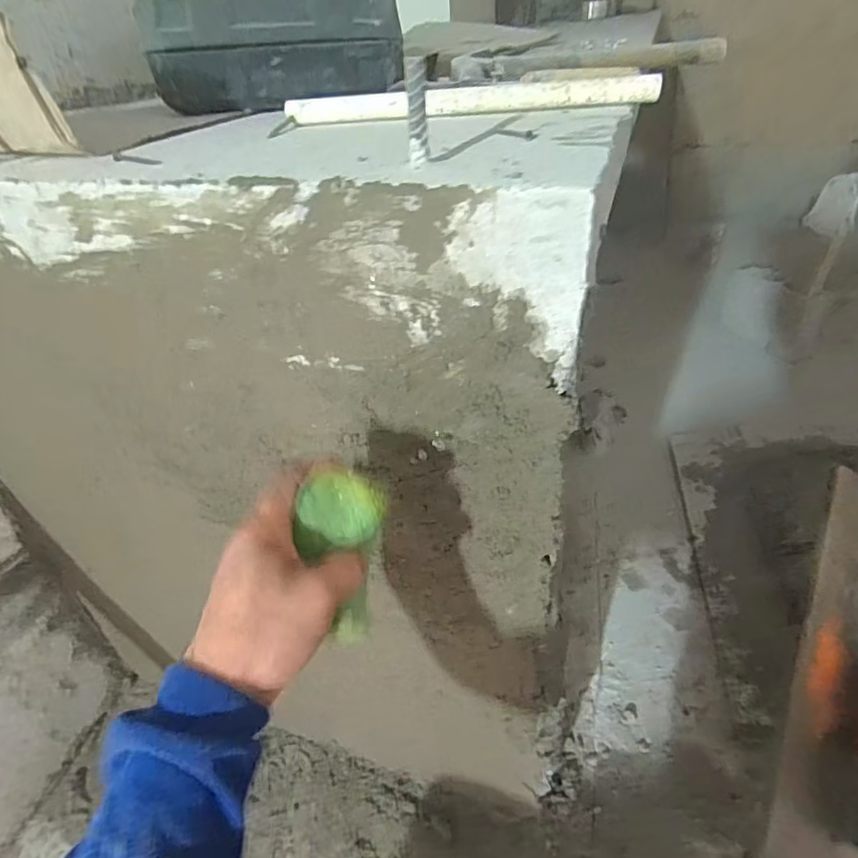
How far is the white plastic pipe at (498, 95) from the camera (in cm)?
48.8
